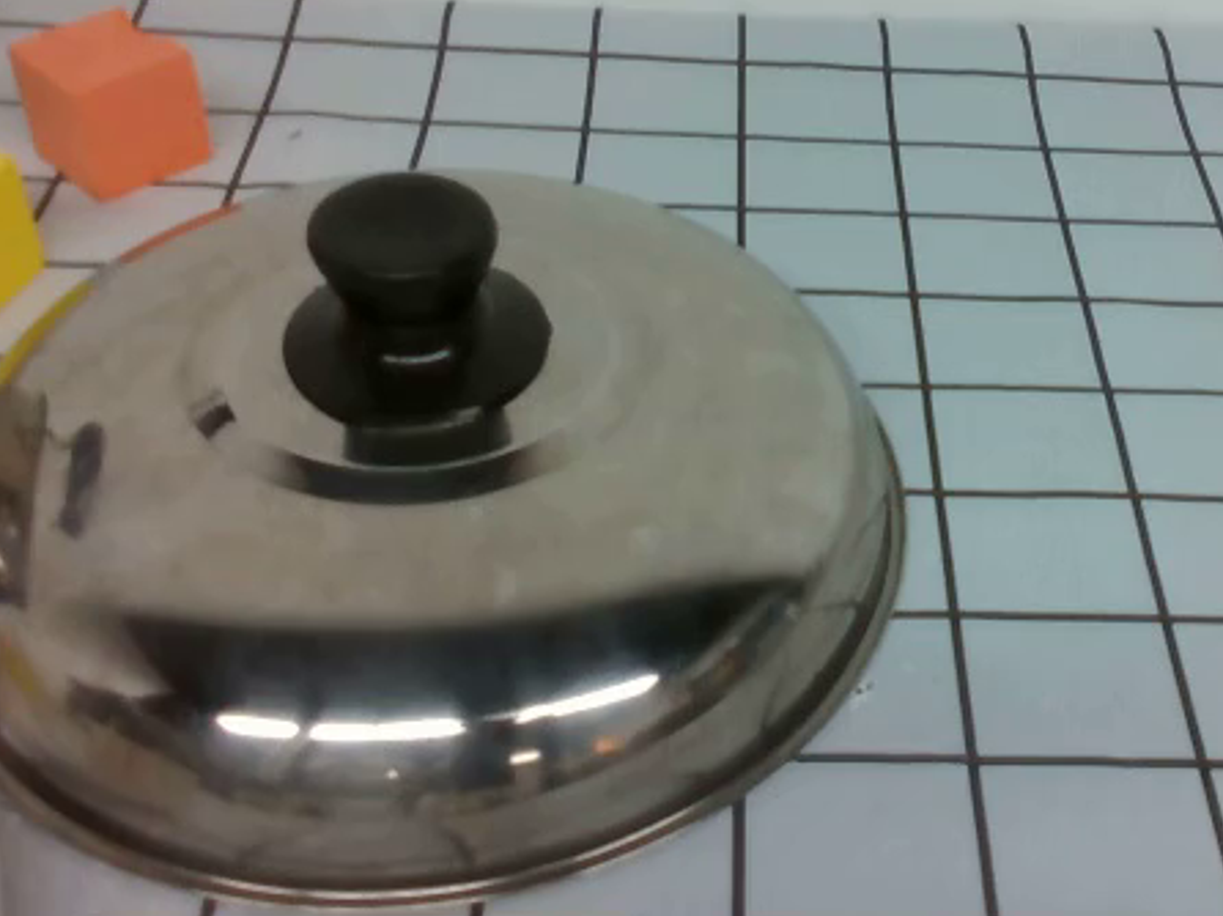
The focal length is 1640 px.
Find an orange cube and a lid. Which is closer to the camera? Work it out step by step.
Orange cube: at (111, 105), depth: about 45.8 cm
Lid: at (409, 522), depth: about 31.8 cm
Depths: 31.8 < 45.8
Closer: lid
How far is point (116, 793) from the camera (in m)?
0.302
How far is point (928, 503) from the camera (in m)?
0.407
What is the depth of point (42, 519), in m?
0.318
